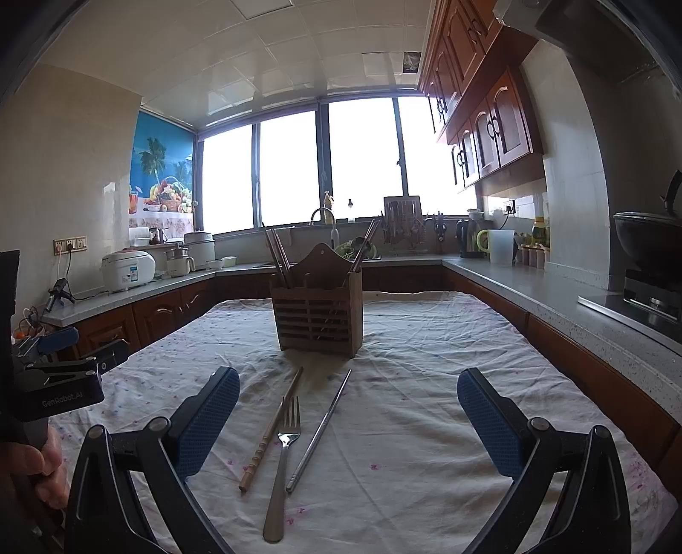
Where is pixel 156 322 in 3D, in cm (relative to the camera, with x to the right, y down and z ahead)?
(-95.8, 15.3, 106.6)

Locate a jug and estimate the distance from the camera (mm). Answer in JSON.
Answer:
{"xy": [500, 247], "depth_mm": 1003}

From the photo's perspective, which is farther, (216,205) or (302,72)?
(216,205)

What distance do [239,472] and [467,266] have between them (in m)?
1.06

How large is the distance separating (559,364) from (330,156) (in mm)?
2230

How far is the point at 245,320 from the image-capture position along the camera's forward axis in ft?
2.16

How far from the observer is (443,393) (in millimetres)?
293

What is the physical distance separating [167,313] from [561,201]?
1.82 metres

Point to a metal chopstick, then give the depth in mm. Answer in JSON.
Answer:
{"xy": [321, 428], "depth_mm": 248}

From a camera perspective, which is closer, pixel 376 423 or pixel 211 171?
pixel 376 423

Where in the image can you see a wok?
[648,243]

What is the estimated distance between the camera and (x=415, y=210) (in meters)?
1.73

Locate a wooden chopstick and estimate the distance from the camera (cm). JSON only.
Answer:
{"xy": [273, 428], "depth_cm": 24.5}

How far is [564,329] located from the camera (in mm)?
334

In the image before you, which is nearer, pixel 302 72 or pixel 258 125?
pixel 302 72

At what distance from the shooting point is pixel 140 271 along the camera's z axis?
1.16 meters

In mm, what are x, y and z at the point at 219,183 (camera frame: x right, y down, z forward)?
(-1264, -1091, 2235)

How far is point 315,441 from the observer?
228mm

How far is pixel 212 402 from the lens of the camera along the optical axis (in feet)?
0.26

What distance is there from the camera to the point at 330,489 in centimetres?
16.9

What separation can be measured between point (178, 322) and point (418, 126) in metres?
2.35
